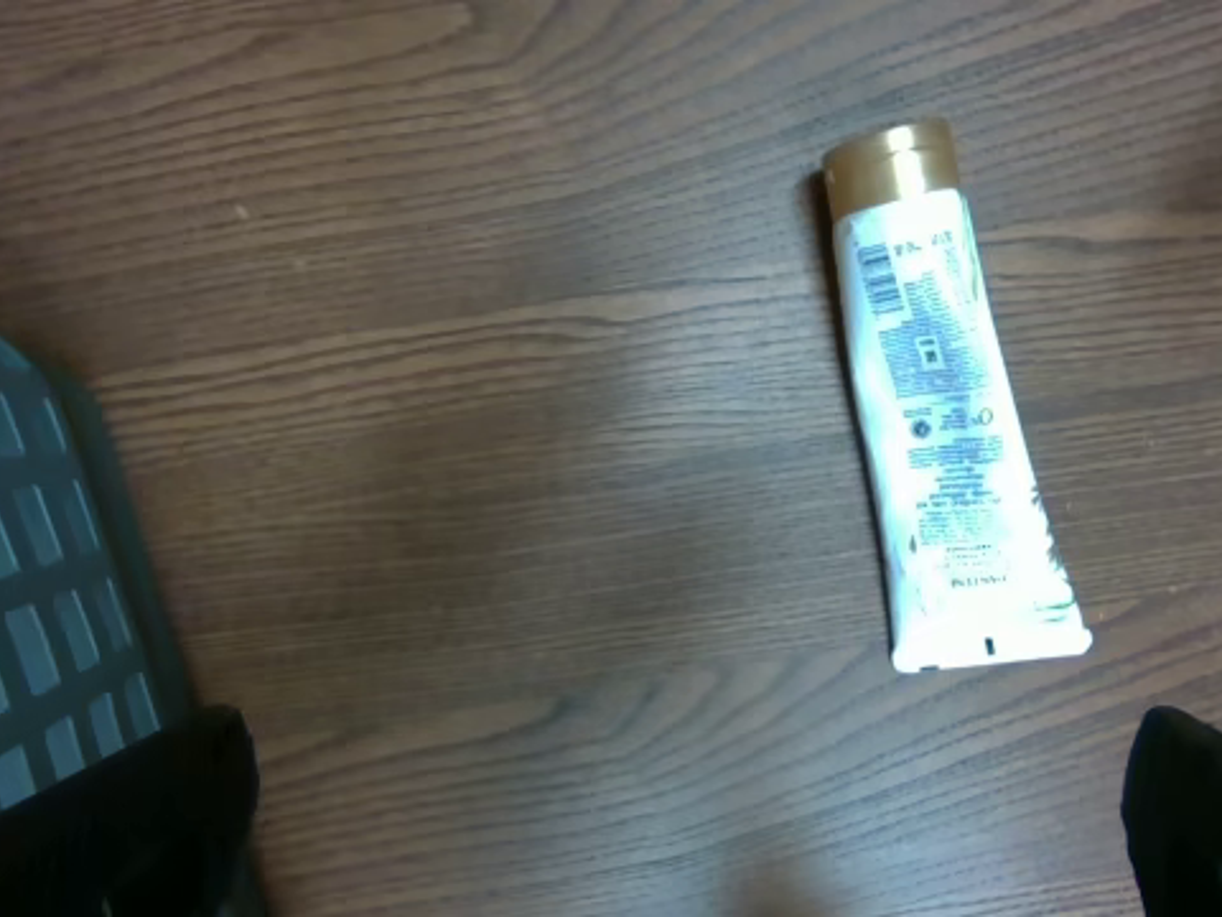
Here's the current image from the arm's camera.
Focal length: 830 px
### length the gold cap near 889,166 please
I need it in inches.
1.8

